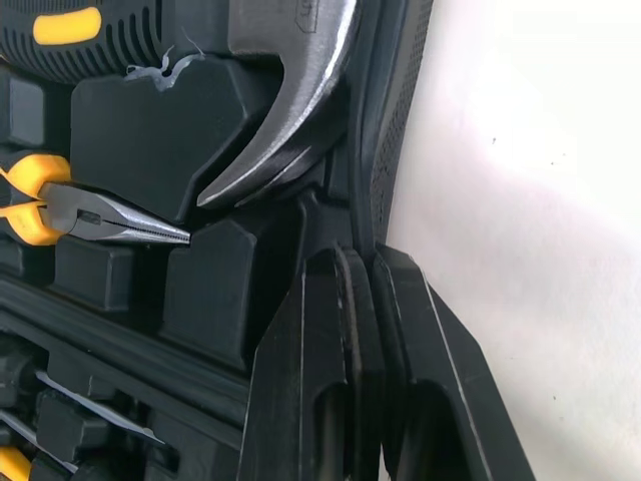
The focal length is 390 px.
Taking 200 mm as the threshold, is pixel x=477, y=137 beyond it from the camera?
No
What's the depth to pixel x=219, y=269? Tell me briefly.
The depth at pixel x=219, y=269 is 101 mm.
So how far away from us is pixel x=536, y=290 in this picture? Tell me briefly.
The range from the camera to pixel x=536, y=290 is 93 mm.
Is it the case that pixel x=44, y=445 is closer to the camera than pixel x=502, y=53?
No
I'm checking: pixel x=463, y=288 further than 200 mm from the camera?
No
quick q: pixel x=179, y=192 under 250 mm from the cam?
Yes
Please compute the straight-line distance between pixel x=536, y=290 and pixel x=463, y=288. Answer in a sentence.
The segment joining pixel x=536, y=290 and pixel x=463, y=288 has a length of 17 mm.
